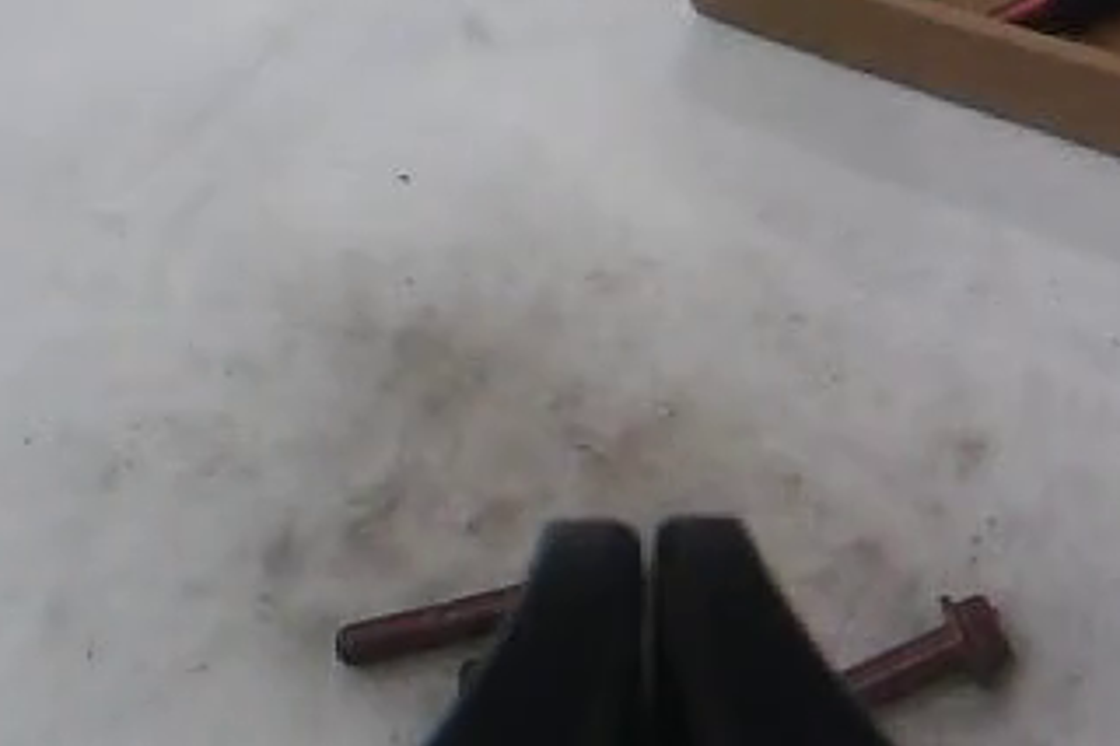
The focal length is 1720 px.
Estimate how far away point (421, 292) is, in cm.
46.6
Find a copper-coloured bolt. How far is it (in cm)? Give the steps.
Location: (971, 649)
Edges: (862, 663), (1003, 633)
Size in pixels = √((1003 − 862)² + (663 − 633)²) = 144 px
Physical size ≈ 3.1 cm
Distance from the camera = focal length × physical size ÷ size in pixels = 1720 × 3.1 ÷ 144 = 37.0 cm
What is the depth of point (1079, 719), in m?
0.362
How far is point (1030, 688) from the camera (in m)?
0.368
